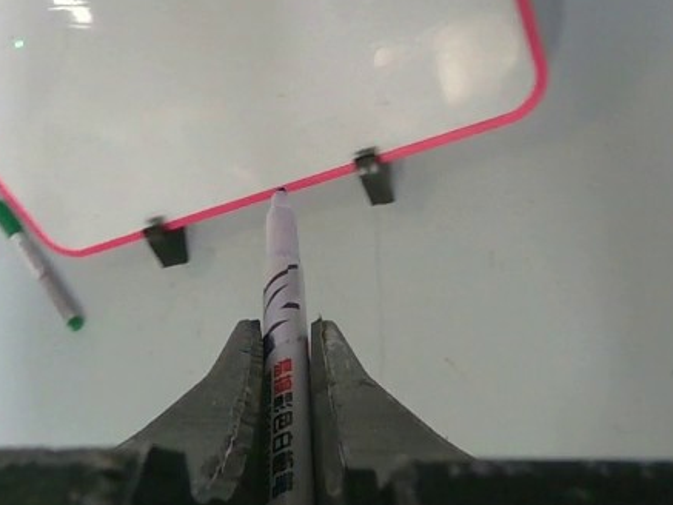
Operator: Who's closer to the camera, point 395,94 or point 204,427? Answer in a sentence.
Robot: Point 204,427 is in front.
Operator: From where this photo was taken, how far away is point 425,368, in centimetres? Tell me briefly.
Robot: Roughly 38.5 centimetres from the viewpoint.
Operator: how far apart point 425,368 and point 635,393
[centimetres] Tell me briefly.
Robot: Around 10.8 centimetres.
